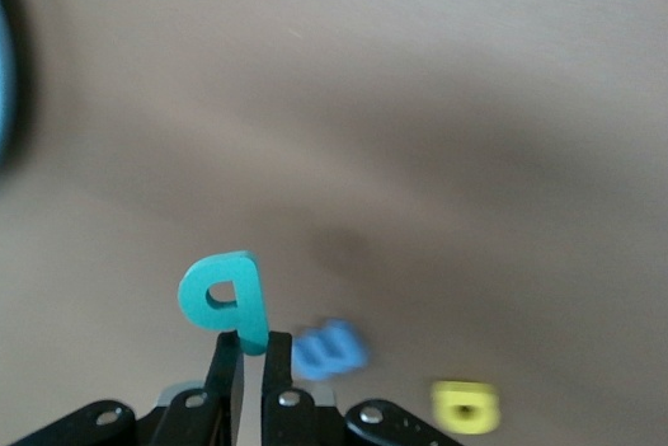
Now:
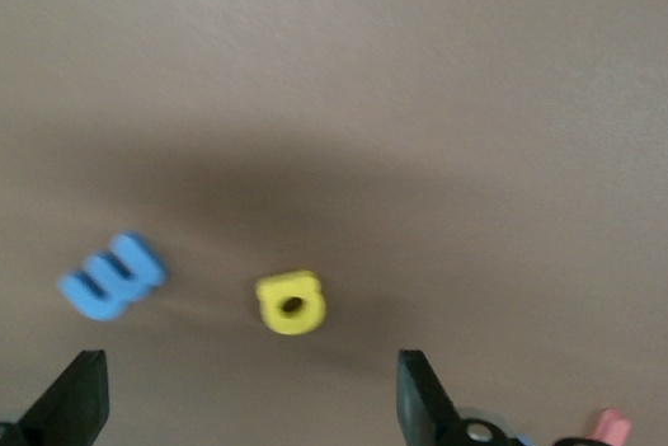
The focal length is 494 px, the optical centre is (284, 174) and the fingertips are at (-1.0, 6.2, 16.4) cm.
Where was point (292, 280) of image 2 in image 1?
[469, 392]
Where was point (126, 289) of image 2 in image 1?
[335, 364]
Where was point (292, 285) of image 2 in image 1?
[470, 395]
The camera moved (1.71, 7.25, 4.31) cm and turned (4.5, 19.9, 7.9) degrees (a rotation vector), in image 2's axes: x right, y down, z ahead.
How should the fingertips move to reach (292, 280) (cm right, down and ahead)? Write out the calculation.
In image 1: (469, 392)
Lens distortion: small
With the camera's turn undone = (469, 392) rotated by (-4.5, -19.9, -7.9) degrees = (322, 406)
Shift in y = 406 - 280 = 126 px
Pixels from centre = 406 - 174 = 232 px
Depth = (focal length * move down - pixels from centre * move ahead) / shift = (494 * 7.25 - 232 * 4.31) / 126 = (3581.5 - 999.92) / 126 = 2581.58 / 126 = 20.5 cm
Right of the camera = (x - centre x) * depth / focal length = (292 - 284) * 20.5 / 494 = 0.3 cm
Down from the camera = (y - centre y) * depth / focal length = (280 - 174) * 20.5 / 494 = 4.4 cm
From the fingertips = (right, down, depth) - fingertips = (0.3, 4.4, 20.5) - (-1.0, 6.2, 16.4) = (1.3, -1.8, 4.1) cm
Between the fingers? no
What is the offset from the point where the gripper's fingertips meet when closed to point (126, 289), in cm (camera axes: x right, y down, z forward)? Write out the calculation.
In image 1: (335, 364)
Lens distortion: small
With the camera's turn undone = (335, 364) rotated by (-4.5, -19.9, -7.9) degrees = (190, 417)
Shift in y = 417 - 289 = 128 px
Pixels from centre = 417 - 174 = 243 px
Depth = (focal length * move down - pixels from centre * move ahead) / shift = (494 * 7.25 - 243 * 4.31) / 128 = (3581.5 - 1047.33) / 128 = 2534.17 / 128 = 19.8 cm
Right of the camera = (x - centre x) * depth / focal length = (126 - 284) * 19.8 / 494 = -6.3 cm
Down from the camera = (y - centre y) * depth / focal length = (289 - 174) * 19.8 / 494 = 4.6 cm
From the fingertips = (right, down, depth) - fingertips = (-6.3, 4.6, 19.8) - (-1.0, 6.2, 16.4) = (-5.3, -1.6, 3.4) cm
Between the fingers? no
